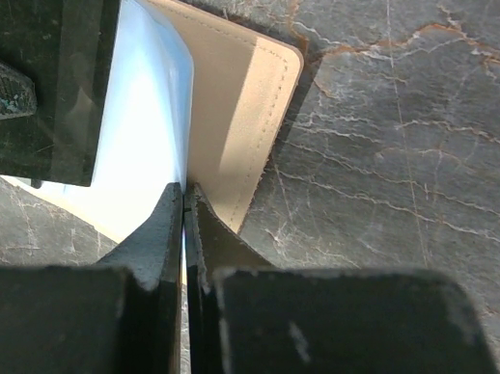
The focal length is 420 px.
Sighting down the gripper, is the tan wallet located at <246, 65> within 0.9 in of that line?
No
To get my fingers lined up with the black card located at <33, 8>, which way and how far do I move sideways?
Left 0.051 m
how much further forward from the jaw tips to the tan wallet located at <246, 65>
Roughly 0.019 m
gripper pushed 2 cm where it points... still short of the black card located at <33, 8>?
Yes
